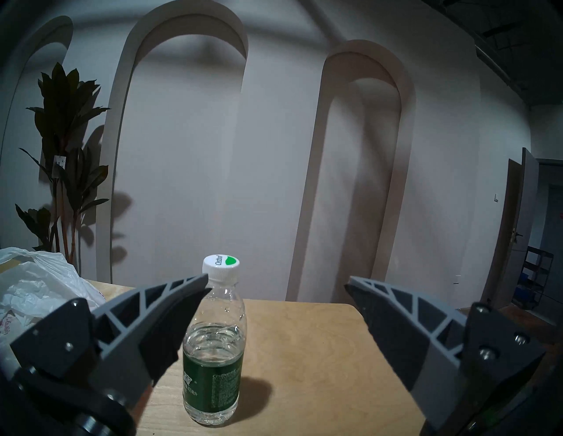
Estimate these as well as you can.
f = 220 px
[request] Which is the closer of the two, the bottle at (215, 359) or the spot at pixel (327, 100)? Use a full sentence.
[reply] Looking at the bottle at (215, 359) and the spot at pixel (327, 100), what sits nearer the lens is the bottle at (215, 359).
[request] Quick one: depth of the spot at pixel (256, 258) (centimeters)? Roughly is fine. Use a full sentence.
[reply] The range from the camera to the spot at pixel (256, 258) is 143 cm.
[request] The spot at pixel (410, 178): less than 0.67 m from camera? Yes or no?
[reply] no
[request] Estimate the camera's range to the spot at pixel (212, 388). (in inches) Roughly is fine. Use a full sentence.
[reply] The spot at pixel (212, 388) lies at roughly 7 in from the camera.
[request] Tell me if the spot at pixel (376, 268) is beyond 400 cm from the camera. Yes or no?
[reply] no
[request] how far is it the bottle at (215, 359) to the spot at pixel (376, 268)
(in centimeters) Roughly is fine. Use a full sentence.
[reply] The distance of the bottle at (215, 359) from the spot at pixel (376, 268) is about 184 cm.
